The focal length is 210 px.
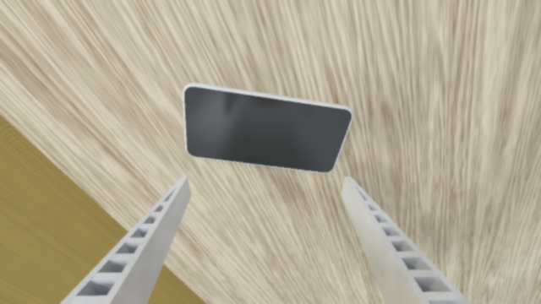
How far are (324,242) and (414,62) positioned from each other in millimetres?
248

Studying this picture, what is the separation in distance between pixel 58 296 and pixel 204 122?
1.673ft

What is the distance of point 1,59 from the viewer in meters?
0.18

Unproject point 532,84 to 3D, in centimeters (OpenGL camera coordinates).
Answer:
(24.2, 6.2, -19.7)

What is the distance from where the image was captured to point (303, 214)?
0.28 metres

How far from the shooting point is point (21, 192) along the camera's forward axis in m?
0.41

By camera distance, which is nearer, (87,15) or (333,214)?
(87,15)

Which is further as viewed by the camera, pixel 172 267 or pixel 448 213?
pixel 172 267

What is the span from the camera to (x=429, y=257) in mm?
329

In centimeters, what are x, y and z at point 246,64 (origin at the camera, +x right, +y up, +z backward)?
(-2.1, 7.6, -18.6)

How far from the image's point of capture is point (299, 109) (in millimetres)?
199

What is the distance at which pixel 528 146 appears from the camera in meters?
0.23

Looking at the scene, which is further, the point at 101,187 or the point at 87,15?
the point at 101,187

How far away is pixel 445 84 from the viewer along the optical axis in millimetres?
196

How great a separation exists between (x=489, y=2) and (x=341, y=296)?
43.9cm

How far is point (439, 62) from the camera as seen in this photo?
187 millimetres

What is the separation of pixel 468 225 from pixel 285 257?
259 millimetres
